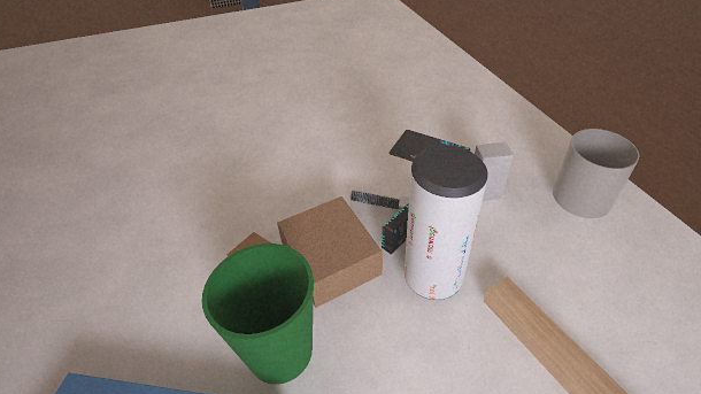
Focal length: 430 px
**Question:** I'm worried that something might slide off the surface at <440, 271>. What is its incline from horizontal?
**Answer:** 90 degrees.

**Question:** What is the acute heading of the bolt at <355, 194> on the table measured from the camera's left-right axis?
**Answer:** 18 degrees.

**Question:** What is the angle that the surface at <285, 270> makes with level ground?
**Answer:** 83 degrees.

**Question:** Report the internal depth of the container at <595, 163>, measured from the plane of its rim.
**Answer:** 6.0 cm.

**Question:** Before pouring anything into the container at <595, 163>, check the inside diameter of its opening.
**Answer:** 5.9 cm.

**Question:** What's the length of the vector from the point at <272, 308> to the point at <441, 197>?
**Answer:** 16.3 cm.

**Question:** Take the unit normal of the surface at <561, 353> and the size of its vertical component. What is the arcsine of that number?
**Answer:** 90 degrees.

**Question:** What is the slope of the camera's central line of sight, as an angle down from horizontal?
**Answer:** 46 degrees.

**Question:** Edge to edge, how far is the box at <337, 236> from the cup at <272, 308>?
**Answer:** 1.6 cm.

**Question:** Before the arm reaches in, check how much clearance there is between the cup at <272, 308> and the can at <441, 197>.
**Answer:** 8.2 cm.

